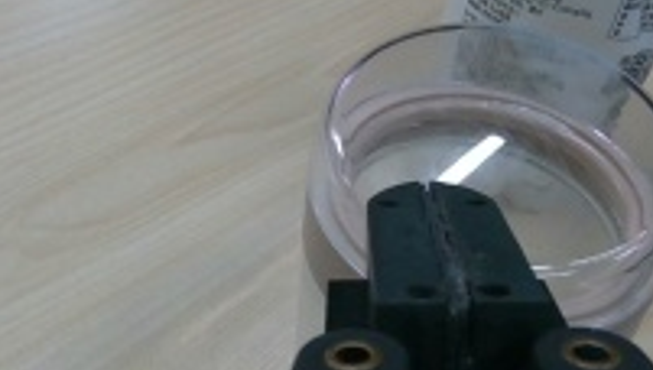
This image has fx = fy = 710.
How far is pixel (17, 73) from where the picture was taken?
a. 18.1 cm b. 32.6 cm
b. 32.6 cm
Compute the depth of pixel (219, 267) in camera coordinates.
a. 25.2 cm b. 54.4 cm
a. 25.2 cm
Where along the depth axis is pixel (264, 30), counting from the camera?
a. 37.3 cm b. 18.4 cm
a. 37.3 cm
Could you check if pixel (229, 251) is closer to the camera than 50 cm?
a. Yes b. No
a. Yes
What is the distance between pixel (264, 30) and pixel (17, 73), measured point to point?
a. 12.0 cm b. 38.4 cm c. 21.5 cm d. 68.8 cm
a. 12.0 cm
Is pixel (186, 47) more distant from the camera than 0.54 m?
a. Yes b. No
b. No
